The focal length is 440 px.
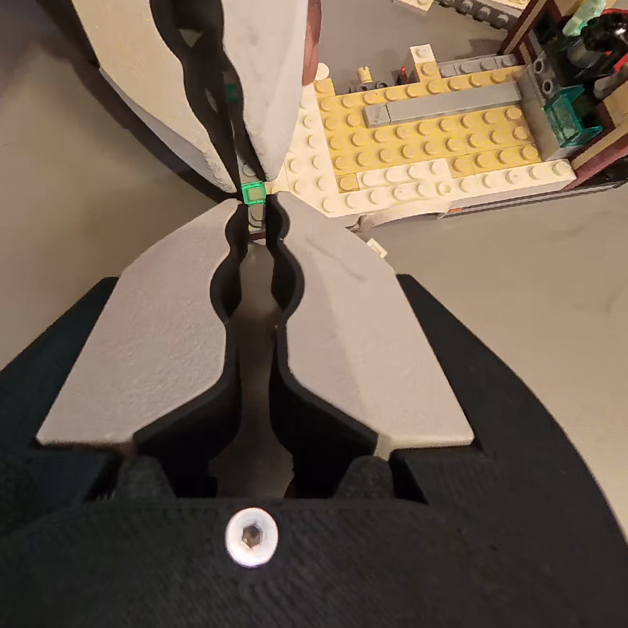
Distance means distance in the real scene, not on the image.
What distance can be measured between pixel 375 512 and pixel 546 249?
147 millimetres

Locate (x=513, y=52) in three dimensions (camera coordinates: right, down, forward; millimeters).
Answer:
(77, -102, 165)

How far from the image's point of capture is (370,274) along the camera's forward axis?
0.098 meters

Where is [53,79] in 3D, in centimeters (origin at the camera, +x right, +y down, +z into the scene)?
(-11.4, -10.3, 16.5)

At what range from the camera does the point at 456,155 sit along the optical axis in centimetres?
15.4

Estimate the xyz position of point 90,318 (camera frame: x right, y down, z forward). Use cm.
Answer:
(-4.3, 0.0, 8.2)

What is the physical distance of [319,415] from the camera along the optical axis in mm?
72

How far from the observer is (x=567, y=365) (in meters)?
0.168

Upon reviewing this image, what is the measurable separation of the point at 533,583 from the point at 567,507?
1.5cm

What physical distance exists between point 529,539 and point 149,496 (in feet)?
0.154

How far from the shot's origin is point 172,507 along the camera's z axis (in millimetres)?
56

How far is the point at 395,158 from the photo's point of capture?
0.152m

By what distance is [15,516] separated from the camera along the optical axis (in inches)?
2.24

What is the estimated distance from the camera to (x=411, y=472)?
0.220 feet

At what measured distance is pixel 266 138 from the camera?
0.125 meters
